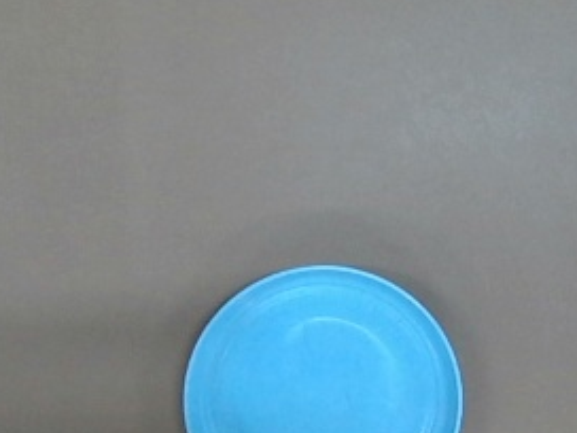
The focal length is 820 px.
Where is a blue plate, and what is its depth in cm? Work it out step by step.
Location: (323, 383)
Opposite edges: (185, 401), (461, 401)
Apparent size = 461 − 185 = 276 px
Actual size ≈ 19.7 cm
Distance from the camera = focal length × actual size / apparent size = 820 × 19.7 / 276 = 58.5 cm
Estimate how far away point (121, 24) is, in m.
0.569
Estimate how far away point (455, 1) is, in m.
0.563
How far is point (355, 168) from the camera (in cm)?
58.2
